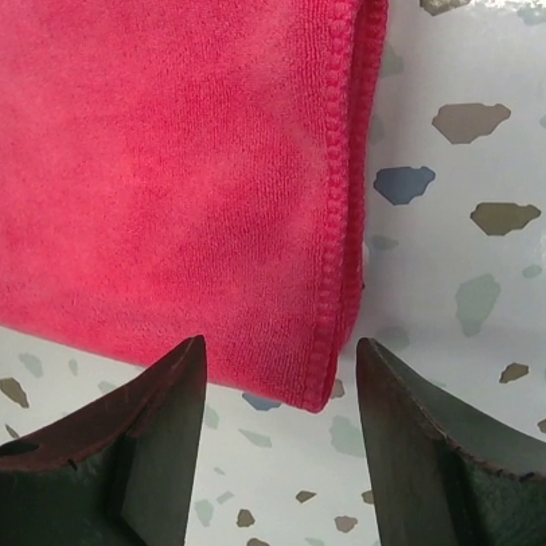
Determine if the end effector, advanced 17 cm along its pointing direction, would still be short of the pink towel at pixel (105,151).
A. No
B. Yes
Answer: A. No
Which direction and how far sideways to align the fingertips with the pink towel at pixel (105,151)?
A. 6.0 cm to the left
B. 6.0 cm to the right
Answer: A. 6.0 cm to the left
